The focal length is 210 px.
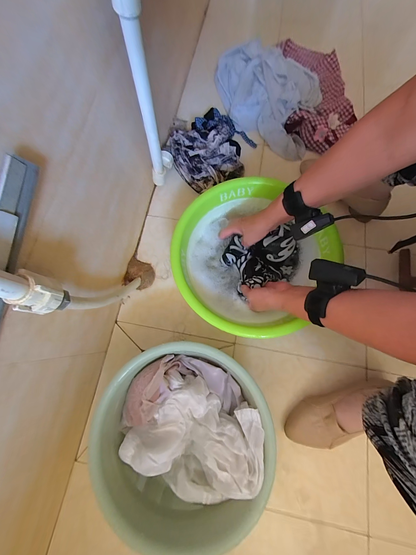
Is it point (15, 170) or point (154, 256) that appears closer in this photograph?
point (15, 170)

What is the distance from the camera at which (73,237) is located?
1.146 feet

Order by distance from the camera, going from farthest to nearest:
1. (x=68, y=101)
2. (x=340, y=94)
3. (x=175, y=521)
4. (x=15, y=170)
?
(x=340, y=94) > (x=175, y=521) > (x=68, y=101) > (x=15, y=170)

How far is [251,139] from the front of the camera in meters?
0.662

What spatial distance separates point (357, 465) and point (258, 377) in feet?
0.786

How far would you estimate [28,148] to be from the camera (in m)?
0.256

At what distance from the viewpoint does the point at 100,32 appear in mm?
341

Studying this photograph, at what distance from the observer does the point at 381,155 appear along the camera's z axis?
0.269 metres

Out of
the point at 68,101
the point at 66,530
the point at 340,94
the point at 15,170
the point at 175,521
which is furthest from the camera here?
the point at 340,94

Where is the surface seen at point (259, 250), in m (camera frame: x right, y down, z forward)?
(0.120, -0.062, 0.496)

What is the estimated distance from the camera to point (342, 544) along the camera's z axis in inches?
16.13

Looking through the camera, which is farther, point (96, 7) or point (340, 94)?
point (340, 94)

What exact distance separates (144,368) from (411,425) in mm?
381

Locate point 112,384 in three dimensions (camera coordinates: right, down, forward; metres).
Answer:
(-0.175, 0.196, 0.393)

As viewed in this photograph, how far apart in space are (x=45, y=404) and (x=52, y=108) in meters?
0.436

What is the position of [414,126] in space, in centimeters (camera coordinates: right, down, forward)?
(22.5, -16.4, 23.3)

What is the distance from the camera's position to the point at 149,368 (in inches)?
16.02

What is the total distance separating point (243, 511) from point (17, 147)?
23.52 inches

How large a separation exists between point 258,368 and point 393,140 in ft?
1.503

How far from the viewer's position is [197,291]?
0.474m

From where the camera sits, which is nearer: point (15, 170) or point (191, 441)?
point (15, 170)

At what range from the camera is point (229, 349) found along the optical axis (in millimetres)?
510

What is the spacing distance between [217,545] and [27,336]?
414 mm
